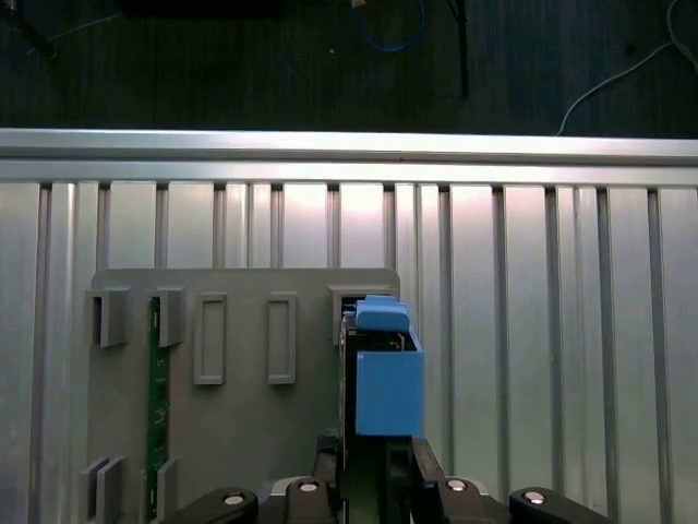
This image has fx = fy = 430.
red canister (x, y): Not found.
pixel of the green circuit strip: x=159, y=404
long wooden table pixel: Not in the image.
